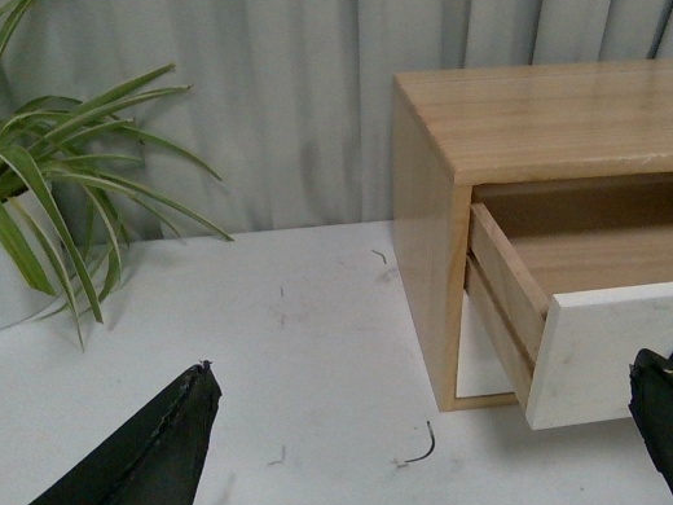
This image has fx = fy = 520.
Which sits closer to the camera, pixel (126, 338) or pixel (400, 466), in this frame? pixel (400, 466)
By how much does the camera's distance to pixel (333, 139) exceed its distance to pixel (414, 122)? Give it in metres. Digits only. 0.19
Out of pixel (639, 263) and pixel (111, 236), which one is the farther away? pixel (111, 236)
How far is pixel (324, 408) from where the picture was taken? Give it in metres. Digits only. 0.42
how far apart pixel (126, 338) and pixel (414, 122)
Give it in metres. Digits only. 0.34
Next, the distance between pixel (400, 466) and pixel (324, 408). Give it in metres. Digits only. 0.08
